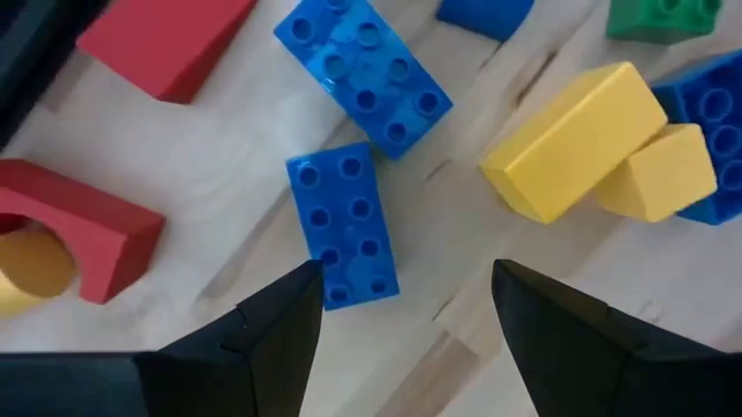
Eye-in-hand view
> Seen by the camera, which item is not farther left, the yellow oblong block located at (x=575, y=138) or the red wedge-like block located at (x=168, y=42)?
the yellow oblong block
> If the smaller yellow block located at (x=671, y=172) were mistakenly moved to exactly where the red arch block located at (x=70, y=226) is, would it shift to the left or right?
left
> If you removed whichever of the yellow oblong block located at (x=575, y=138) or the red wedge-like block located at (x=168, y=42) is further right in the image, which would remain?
the red wedge-like block
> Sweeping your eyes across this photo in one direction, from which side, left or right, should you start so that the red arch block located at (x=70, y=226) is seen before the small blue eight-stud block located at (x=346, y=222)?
left
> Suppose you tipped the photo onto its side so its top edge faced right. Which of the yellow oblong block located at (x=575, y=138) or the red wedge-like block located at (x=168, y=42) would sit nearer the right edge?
the red wedge-like block
